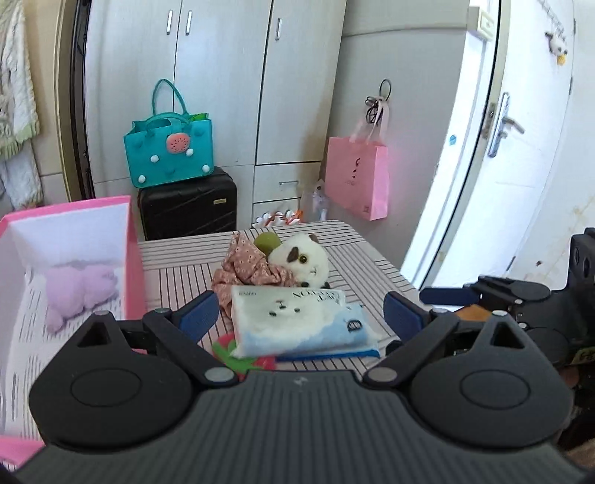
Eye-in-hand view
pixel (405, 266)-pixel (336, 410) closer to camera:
Pixel (336, 410)
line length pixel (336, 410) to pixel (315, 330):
8.3 inches
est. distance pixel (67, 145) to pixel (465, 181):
61.5 inches
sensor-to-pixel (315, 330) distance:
9.8 inches
